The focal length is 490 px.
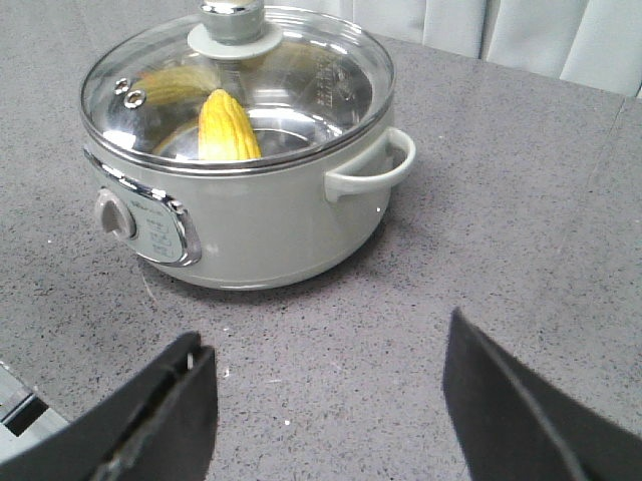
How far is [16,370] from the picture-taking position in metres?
0.363

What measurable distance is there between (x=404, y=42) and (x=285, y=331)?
0.517 meters

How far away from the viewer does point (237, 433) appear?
0.326 meters

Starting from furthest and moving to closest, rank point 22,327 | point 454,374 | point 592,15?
point 592,15 > point 22,327 > point 454,374

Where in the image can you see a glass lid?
(301,80)

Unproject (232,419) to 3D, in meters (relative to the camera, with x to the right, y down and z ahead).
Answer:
(-0.057, 0.128, 0.332)

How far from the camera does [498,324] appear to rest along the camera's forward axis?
38.1cm

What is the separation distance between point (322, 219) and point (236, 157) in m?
0.089

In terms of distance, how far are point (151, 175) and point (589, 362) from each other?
1.076 feet

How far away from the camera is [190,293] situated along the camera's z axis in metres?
0.408

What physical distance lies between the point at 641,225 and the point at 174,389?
0.484 metres

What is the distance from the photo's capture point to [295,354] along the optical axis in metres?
0.366

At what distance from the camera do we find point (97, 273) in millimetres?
427

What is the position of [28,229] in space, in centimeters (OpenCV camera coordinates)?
(-27.1, 0.1, 46.7)

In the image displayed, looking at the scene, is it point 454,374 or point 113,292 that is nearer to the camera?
point 454,374

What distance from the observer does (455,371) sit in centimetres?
10.7

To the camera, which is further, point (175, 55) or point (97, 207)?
point (175, 55)

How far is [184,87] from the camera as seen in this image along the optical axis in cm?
42.3
